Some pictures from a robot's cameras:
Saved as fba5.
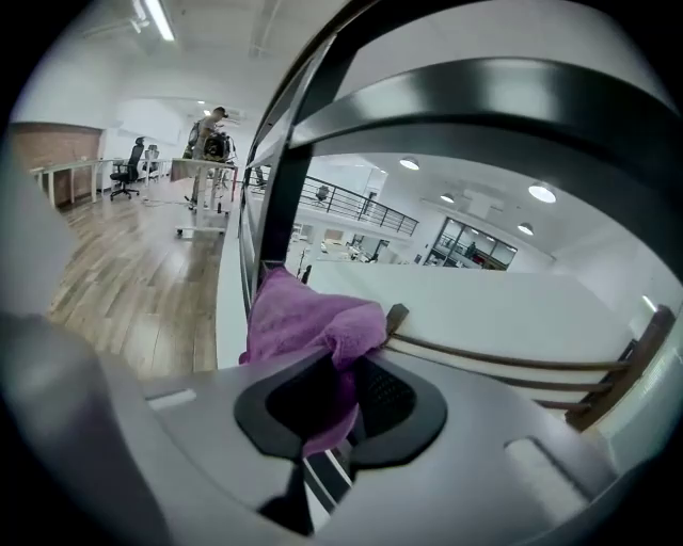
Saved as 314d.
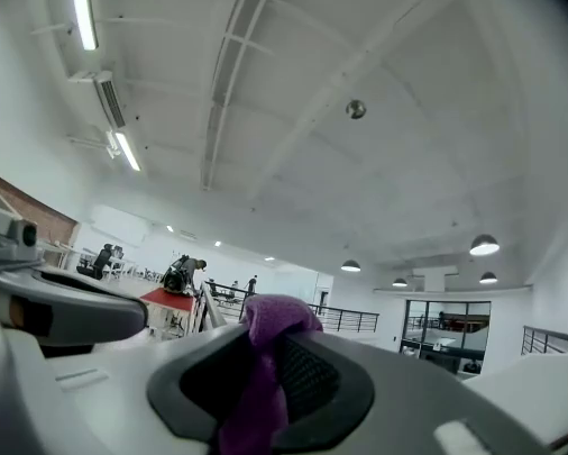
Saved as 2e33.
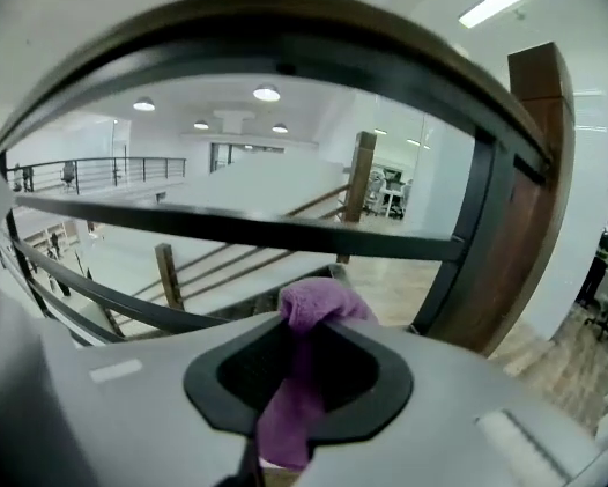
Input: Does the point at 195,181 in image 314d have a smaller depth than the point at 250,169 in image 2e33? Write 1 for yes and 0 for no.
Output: 0
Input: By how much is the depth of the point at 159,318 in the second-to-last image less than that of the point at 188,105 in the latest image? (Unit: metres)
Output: 3.0 m
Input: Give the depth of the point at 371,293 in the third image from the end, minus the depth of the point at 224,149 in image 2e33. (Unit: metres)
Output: -4.6 m
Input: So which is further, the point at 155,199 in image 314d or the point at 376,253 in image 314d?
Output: the point at 376,253 in image 314d
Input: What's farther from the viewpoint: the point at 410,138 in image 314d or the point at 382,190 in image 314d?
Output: the point at 382,190 in image 314d
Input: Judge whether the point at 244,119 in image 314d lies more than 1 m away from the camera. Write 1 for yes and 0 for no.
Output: 1
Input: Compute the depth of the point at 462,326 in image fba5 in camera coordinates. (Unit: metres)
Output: roughly 1.1 m
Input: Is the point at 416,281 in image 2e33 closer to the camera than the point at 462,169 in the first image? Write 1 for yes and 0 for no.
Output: 1
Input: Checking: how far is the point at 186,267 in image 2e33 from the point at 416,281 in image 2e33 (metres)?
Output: roughly 2.4 m
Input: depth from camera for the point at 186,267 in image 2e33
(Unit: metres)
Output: roughly 1.7 m
